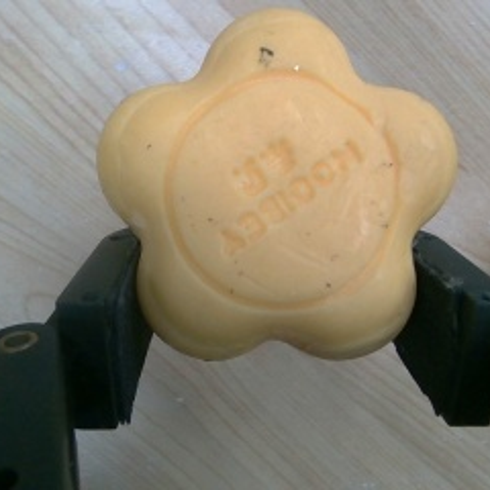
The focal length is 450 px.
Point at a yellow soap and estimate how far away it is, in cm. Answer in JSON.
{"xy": [276, 164], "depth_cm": 7.0}
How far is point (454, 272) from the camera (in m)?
0.08
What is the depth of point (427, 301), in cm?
8.1
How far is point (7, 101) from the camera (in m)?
0.14
